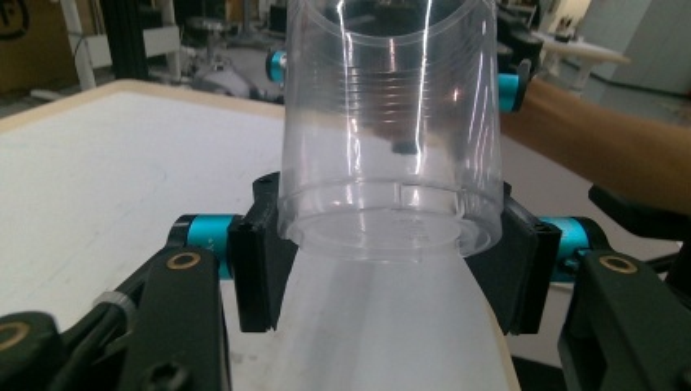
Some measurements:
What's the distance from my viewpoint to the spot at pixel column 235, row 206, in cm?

33.1 cm

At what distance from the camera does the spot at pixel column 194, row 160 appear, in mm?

392 mm

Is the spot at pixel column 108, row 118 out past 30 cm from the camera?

yes

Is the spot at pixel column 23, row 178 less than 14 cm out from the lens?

no

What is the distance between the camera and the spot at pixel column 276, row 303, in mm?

89 mm

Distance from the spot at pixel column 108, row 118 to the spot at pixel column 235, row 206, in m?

0.257 m

